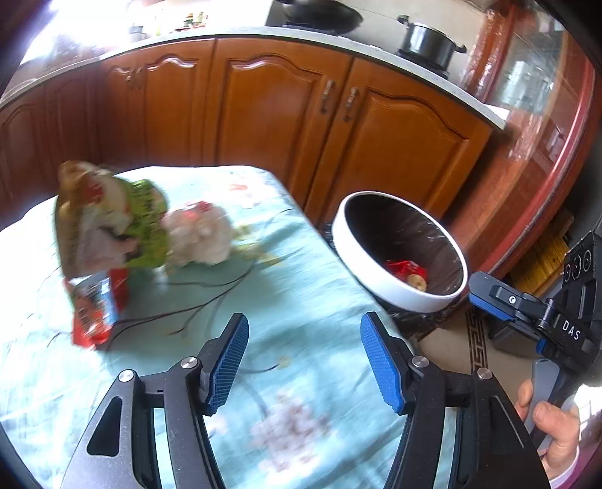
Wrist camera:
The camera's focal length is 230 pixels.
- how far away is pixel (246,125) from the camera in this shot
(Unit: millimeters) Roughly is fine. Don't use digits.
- Six hundred sixty-five millimetres.
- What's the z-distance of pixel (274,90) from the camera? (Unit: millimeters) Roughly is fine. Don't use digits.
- Five hundred sixty-four millimetres.
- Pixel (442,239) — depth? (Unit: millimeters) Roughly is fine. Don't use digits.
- Three hundred thirty millimetres.
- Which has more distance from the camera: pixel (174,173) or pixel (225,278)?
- Pixel (174,173).
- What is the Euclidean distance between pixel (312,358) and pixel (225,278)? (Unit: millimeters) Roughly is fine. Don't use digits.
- One hundred two millimetres.
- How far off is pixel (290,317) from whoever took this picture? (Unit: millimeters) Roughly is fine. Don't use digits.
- One hundred eighty-nine millimetres.
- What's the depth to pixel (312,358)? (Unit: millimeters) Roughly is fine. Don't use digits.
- One hundred seventy millimetres.
